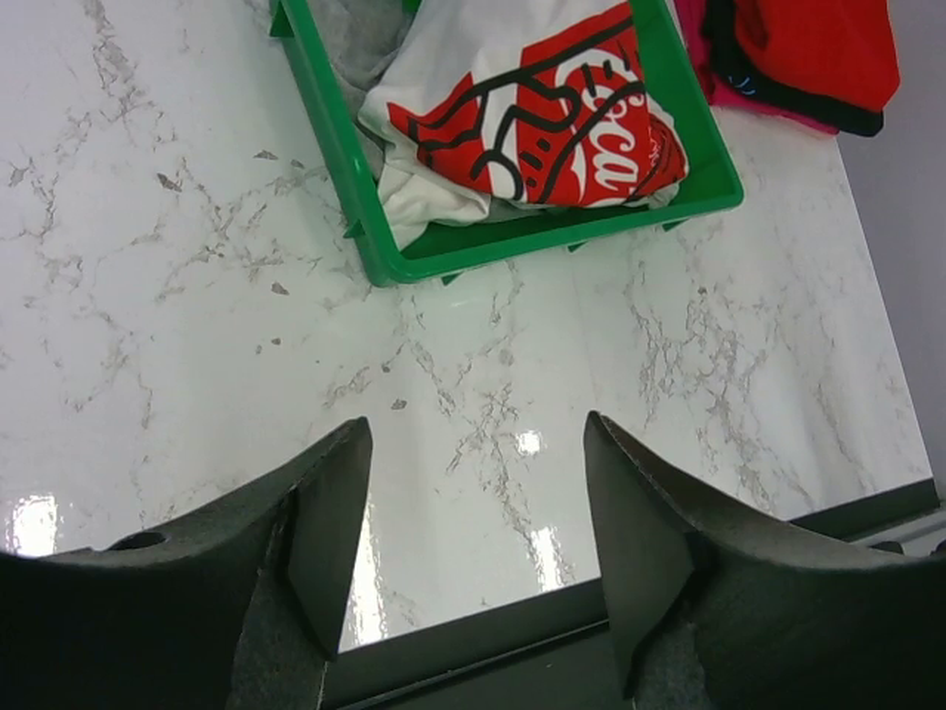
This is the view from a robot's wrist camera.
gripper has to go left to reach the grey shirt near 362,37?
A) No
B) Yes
B

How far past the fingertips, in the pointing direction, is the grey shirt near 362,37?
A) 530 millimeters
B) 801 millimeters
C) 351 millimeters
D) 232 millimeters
C

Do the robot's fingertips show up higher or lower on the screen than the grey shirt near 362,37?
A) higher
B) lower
B

